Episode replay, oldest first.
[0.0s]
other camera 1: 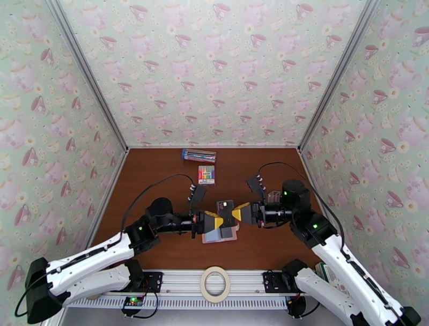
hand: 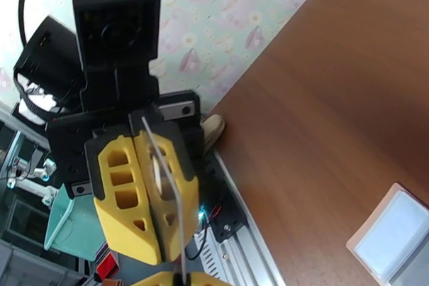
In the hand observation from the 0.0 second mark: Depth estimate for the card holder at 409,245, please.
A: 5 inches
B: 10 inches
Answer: B
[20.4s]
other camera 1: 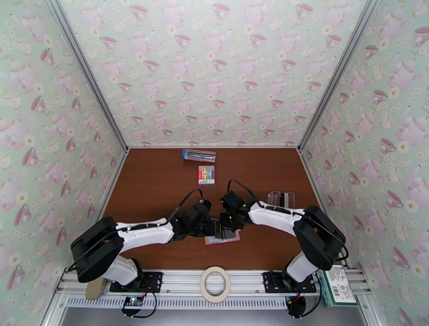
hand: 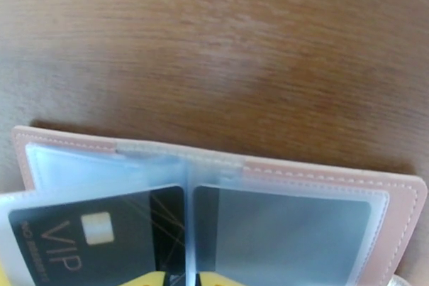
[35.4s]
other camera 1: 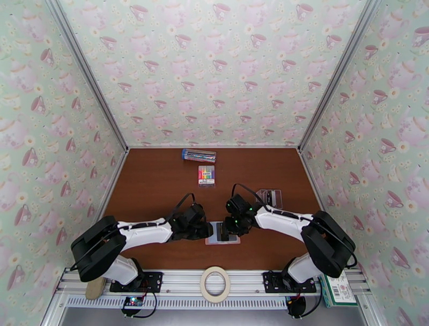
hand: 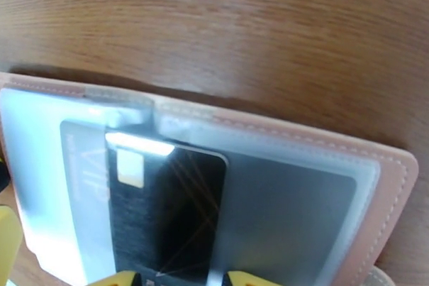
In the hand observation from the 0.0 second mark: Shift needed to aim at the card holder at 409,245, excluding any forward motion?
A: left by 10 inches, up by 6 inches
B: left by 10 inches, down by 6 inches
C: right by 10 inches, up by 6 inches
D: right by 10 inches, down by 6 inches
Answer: D
